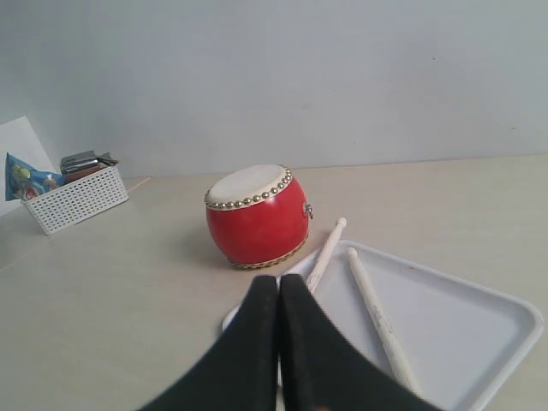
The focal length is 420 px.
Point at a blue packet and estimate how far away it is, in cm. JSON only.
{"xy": [27, 183], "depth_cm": 95.0}
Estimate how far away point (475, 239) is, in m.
0.482
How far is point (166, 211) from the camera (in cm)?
87.6
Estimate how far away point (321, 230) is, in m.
0.602
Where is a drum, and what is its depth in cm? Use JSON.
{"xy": [258, 209], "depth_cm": 51.4}
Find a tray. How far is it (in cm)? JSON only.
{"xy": [465, 334], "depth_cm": 36.6}
